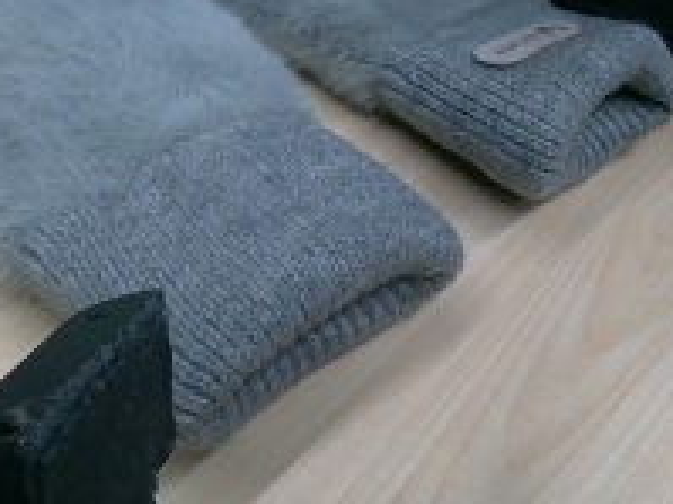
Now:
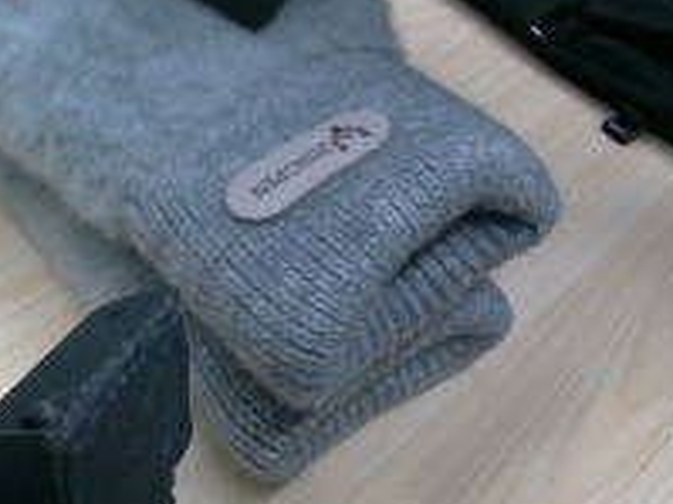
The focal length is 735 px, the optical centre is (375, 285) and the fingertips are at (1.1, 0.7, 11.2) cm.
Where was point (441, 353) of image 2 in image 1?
[385, 296]
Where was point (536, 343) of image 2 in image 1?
[491, 282]
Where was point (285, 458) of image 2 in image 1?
[206, 423]
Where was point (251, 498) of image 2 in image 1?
[175, 468]
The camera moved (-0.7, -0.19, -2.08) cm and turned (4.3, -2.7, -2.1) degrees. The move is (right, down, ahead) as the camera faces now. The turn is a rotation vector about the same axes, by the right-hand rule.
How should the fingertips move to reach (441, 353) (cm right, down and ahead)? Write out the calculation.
Same point in image 1: (385, 296)
Lens distortion: small
Corrected for the turn = (385, 296) rotated by (-4.3, 2.7, 2.1) degrees = (418, 352)
Disparity in x = 418 - 441 = -23 px
Pixels from centre = 418 - 375 = 43 px
Depth = (focal length * move right - pixels from centre * move ahead) / disparity = (735 * (-0.7) - 43 * (-2.08)) / (-23) = (-514.5 - (-89.44)) / (-23) = -425.06 / (-23) = 18.5 cm
Right of the camera = (x - centre x) * depth / focal length = (441 - 375) * 18.5 / 735 = 1.7 cm
Down from the camera = (y - centre y) * depth / focal length = (353 - 285) * 18.5 / 735 = 1.7 cm
Offset = (right, down, depth) - fingertips = (1.7, 1.7, 18.5) - (1.1, 0.7, 11.2) = (0.6, 1.0, 7.3) cm
Would the fingertips close on that exact spot? no
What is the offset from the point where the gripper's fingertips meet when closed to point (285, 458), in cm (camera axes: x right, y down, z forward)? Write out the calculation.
Same point in image 1: (206, 423)
Lens distortion: small
Corrected for the turn = (206, 423) rotated by (-4.3, 2.7, 2.1) degrees = (234, 474)
Disparity in x = 234 - 285 = -51 px
Pixels from centre = 234 - 375 = -141 px
Depth = (focal length * move right - pixels from centre * move ahead) / disparity = (735 * (-0.7) - (-141) * (-2.08)) / (-51) = (-514.5 - 293.28) / (-51) = -807.78 / (-51) = 15.8 cm
Right of the camera = (x - centre x) * depth / focal length = (285 - 375) * 15.8 / 735 = -1.9 cm
Down from the camera = (y - centre y) * depth / focal length = (458 - 285) * 15.8 / 735 = 3.7 cm
Offset = (right, down, depth) - fingertips = (-1.9, 3.7, 15.8) - (1.1, 0.7, 11.2) = (-3.0, 3.0, 4.6) cm
Would the fingertips close on that exact spot? no
